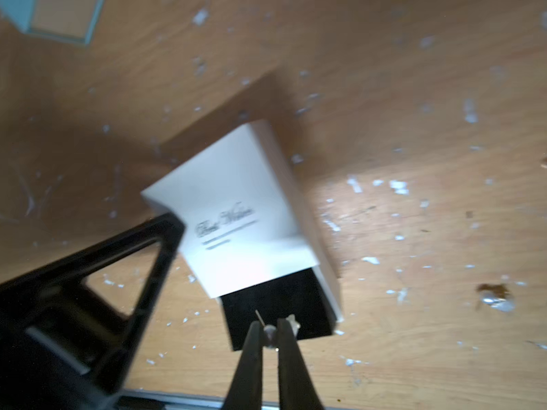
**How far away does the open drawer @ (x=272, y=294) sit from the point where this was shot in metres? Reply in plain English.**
The depth is 0.140 metres.

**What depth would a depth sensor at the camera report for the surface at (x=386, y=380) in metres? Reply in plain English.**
I'd say 0.195 metres.

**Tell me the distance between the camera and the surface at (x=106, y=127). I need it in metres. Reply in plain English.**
About 0.162 metres.

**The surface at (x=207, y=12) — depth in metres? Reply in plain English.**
It's 0.123 metres away.

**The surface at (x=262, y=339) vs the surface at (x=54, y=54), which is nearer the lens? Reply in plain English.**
Going with the surface at (x=262, y=339).

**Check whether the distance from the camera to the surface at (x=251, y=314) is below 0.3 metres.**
Yes

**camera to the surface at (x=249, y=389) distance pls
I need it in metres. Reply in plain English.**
It's about 0.066 metres away.

